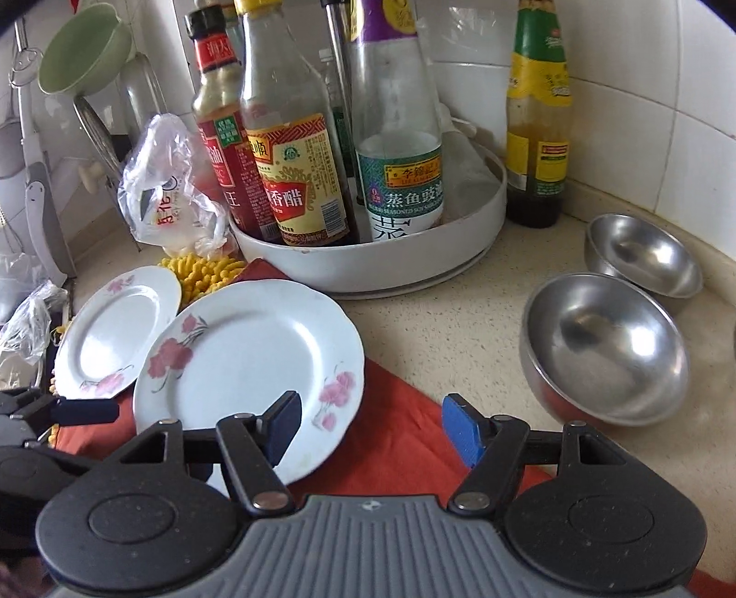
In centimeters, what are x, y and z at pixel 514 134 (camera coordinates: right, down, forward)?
(14.2, -18.0, 28.1)

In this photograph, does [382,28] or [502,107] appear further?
[502,107]

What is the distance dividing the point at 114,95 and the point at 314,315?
0.532 metres

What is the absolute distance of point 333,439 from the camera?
0.189m

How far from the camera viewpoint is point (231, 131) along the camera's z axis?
0.224m

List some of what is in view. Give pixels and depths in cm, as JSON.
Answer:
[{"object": "red cloth", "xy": [405, 441], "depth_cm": 19.5}]

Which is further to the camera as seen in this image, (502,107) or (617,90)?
(502,107)

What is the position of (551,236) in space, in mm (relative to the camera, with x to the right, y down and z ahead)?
(194, -87, 324)

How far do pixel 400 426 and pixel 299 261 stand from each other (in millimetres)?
144

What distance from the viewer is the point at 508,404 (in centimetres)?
20.3

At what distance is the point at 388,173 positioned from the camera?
21.1 cm

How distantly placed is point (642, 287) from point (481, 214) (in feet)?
0.464

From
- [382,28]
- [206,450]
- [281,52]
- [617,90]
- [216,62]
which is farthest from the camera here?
[617,90]

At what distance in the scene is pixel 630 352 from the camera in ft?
0.573

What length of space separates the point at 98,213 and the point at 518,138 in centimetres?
74.1

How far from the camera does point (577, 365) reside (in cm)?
18.4

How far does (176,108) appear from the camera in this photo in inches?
13.36

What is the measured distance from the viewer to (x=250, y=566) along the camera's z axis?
3.9 centimetres
